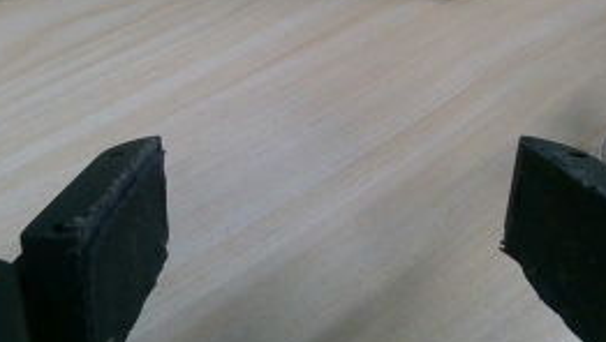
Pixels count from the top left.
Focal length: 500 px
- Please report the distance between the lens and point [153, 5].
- 177 millimetres
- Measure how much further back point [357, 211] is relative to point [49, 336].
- 80 millimetres
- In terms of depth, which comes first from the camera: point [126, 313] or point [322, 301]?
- point [126, 313]
